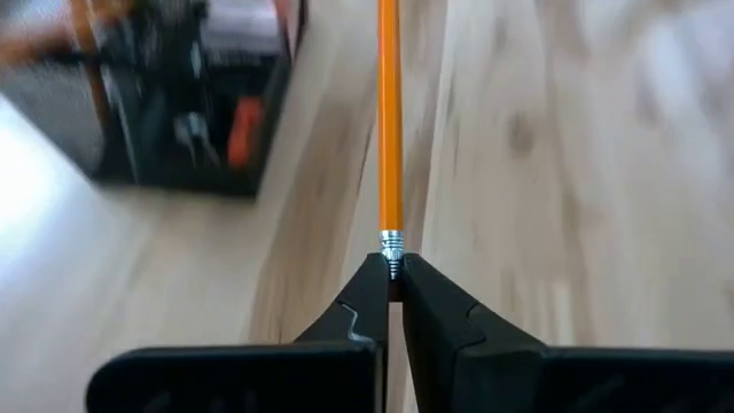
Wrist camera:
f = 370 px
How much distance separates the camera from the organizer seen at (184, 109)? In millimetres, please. About 213 millimetres from the camera.
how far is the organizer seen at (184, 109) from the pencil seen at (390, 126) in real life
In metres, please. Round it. They're about 0.16 metres apart.
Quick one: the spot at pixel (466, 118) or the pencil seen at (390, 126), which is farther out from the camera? It would be the spot at pixel (466, 118).
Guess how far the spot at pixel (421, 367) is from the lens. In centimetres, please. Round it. Around 8 centimetres.
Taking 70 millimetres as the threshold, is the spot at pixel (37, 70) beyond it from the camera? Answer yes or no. Yes
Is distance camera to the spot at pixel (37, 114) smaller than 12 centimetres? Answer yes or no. No
